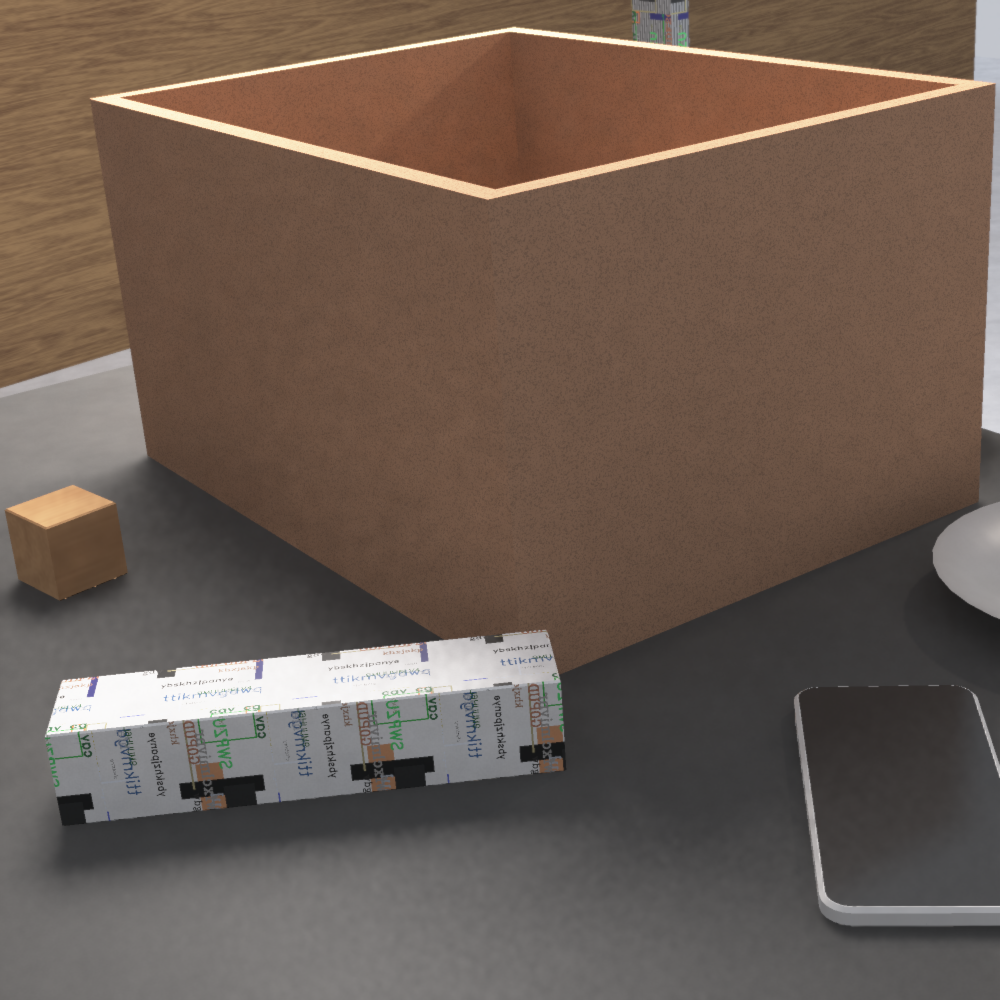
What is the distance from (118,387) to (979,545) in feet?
2.056

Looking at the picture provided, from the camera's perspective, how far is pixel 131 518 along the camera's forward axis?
975 millimetres

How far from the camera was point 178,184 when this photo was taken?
3.000 ft

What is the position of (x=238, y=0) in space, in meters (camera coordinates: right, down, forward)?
(-0.553, -1.056, 3.623)

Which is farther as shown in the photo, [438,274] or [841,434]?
[841,434]

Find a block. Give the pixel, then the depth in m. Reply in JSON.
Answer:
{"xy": [66, 541], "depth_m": 0.873}

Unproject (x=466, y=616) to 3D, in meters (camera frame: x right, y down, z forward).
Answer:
(-0.015, 0.053, 0.785)

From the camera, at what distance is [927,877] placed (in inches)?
23.60

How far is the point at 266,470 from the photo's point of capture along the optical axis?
3.033ft

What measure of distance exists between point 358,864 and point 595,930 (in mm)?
99

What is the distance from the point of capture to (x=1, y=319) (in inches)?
134.27

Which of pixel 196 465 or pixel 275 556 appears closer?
pixel 275 556

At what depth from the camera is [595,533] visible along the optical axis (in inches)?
29.88

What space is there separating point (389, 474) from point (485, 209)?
17.2 centimetres

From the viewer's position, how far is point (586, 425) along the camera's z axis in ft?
2.422

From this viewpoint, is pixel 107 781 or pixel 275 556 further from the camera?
pixel 275 556

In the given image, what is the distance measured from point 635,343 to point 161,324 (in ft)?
1.169

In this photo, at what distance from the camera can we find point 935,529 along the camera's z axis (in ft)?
2.903
